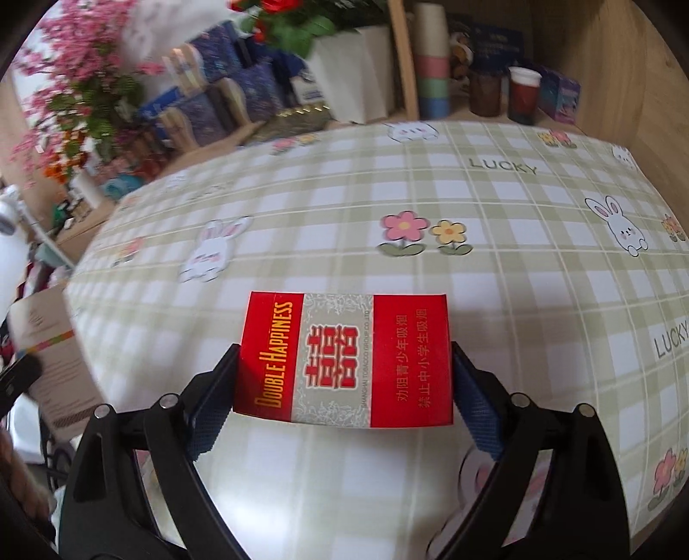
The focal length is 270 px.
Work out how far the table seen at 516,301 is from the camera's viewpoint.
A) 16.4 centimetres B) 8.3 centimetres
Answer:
A
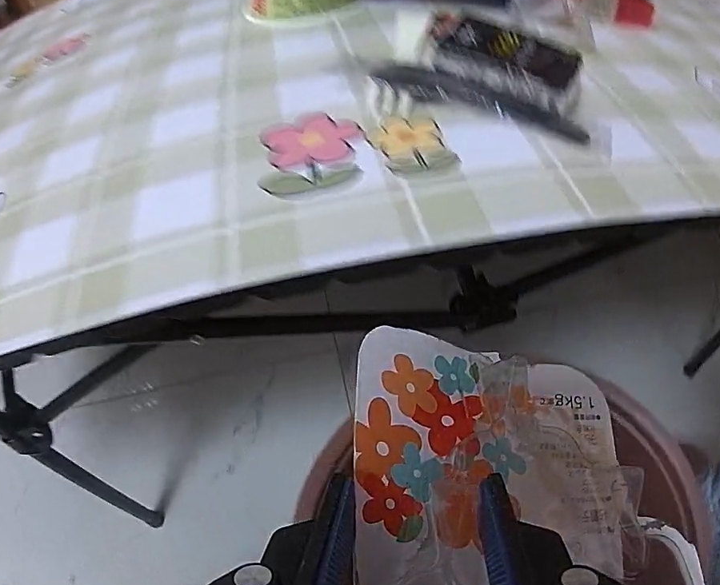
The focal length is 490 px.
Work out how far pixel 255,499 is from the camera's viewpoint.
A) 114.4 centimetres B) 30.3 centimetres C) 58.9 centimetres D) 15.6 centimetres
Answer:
C
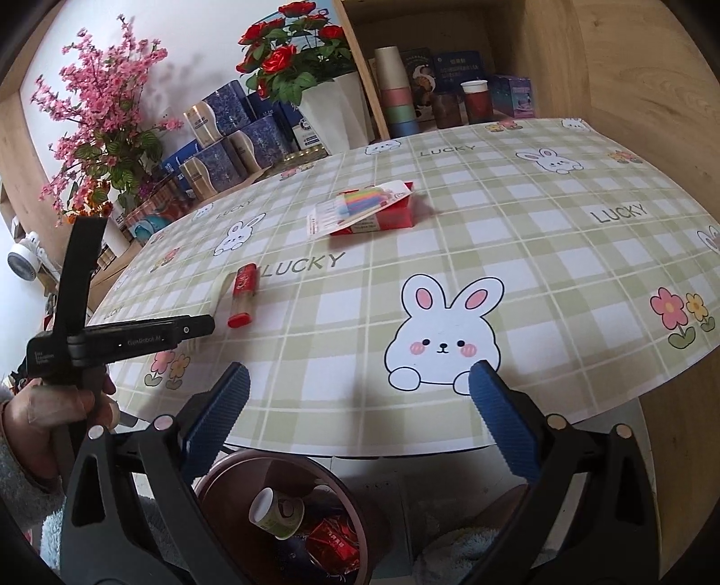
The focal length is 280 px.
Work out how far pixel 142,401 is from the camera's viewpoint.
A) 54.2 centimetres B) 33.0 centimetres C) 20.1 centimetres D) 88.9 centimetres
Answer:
C
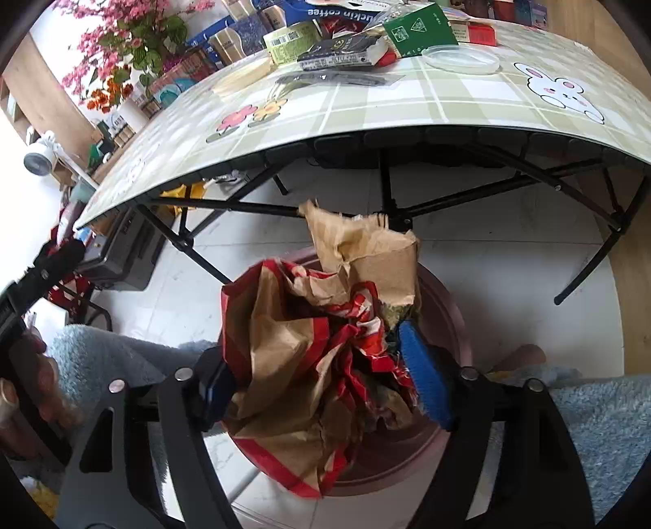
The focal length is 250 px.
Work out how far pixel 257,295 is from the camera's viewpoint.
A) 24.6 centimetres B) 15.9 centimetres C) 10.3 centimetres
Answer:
C
